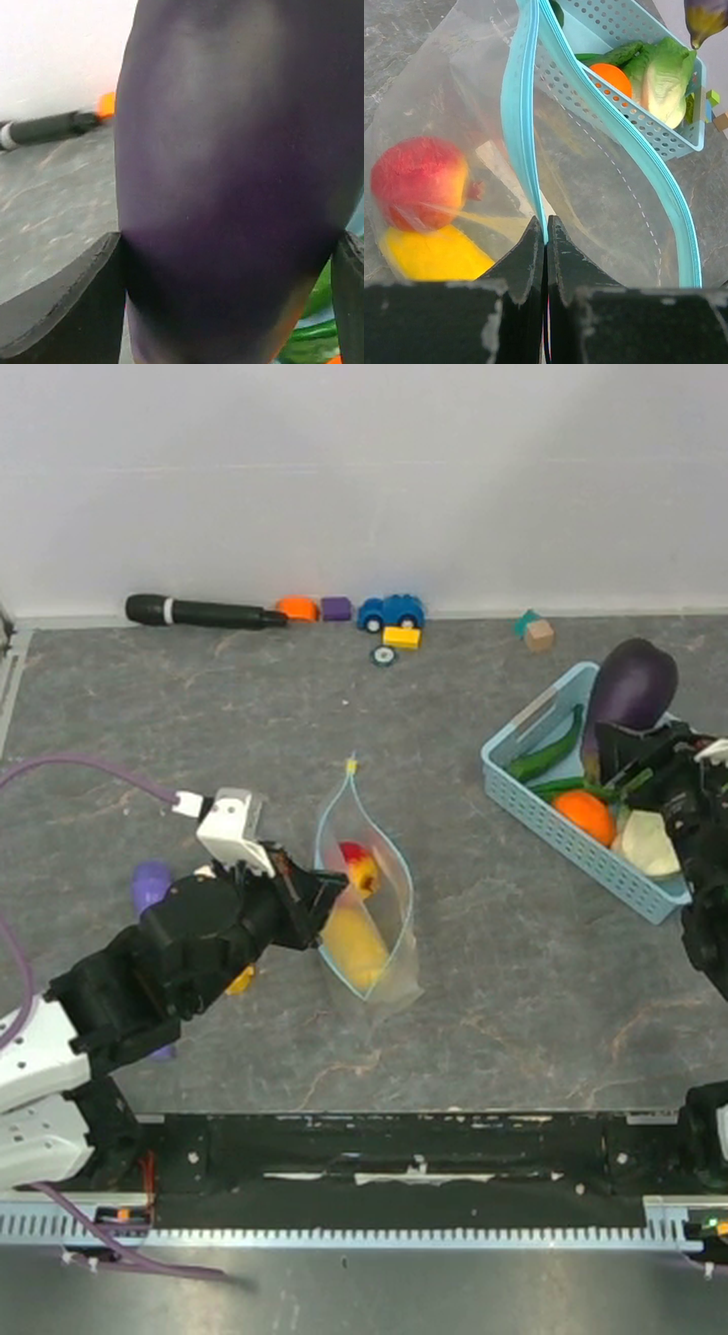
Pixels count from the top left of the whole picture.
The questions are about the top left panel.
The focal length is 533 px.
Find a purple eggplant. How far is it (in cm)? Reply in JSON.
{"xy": [253, 132], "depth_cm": 11.3}
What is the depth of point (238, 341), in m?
0.14
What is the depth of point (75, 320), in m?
0.09
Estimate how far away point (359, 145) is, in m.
0.13
